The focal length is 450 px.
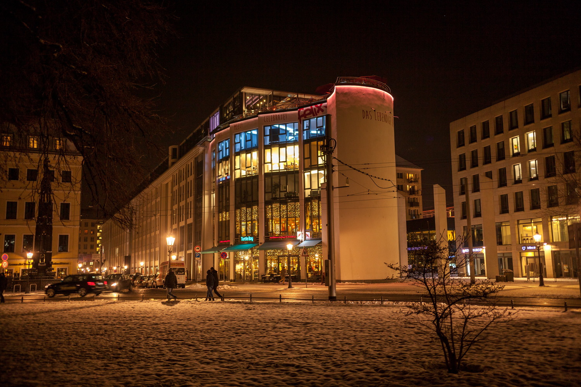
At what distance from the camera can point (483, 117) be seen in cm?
5762

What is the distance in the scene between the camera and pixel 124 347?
9836 mm

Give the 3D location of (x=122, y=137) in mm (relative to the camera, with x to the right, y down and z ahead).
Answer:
(-2808, -927, 7566)

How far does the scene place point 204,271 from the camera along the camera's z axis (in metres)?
61.7

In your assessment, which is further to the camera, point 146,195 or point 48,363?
point 146,195

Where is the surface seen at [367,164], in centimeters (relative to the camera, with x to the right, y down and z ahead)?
(798, -303, 4706)

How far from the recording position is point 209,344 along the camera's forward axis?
10.2m

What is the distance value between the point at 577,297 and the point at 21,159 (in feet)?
78.4

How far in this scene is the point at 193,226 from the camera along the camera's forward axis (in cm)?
6575

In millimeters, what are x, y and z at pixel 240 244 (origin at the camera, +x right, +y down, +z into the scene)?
(-6107, 6155, 55219)

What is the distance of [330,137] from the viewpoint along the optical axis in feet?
74.9

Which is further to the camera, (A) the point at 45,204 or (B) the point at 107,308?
(B) the point at 107,308

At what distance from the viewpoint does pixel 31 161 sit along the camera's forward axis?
718 centimetres

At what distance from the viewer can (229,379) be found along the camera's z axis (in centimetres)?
696

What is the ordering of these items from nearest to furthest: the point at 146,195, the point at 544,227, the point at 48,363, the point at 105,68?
the point at 105,68
the point at 48,363
the point at 146,195
the point at 544,227

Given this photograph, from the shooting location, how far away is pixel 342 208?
152 ft

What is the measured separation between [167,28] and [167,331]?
8.25m

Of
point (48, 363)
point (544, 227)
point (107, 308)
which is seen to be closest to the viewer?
point (48, 363)

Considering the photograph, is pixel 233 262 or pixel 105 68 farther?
pixel 233 262

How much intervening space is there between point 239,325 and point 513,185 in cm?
4813

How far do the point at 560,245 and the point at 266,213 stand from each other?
31.5 m

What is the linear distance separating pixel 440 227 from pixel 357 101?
15.6 meters

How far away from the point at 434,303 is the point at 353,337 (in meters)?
3.94
